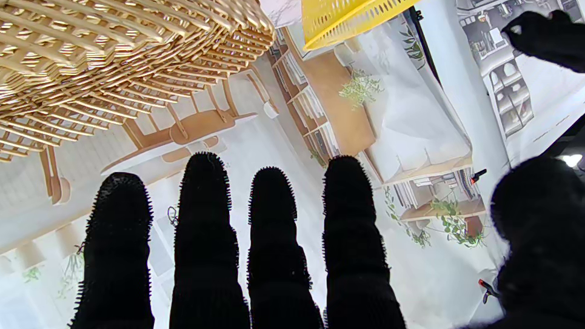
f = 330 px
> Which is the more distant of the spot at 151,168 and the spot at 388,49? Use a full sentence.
Between the spot at 151,168 and the spot at 388,49, the more distant from the lens is the spot at 388,49.
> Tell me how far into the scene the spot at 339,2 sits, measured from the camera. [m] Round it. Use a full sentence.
The camera depth at the spot at 339,2 is 0.33 metres.
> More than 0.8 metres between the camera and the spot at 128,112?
no
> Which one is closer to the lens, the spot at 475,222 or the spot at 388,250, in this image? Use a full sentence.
Between the spot at 475,222 and the spot at 388,250, the one more in the foreground is the spot at 388,250.
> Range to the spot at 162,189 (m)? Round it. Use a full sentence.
The range from the camera to the spot at 162,189 is 0.66 metres.
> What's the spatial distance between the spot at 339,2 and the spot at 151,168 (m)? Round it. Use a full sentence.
The 3D distance between the spot at 339,2 and the spot at 151,168 comes to 0.49 metres.
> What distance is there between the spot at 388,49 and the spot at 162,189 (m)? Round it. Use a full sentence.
The real-world distance between the spot at 388,49 and the spot at 162,189 is approximately 0.90 metres.
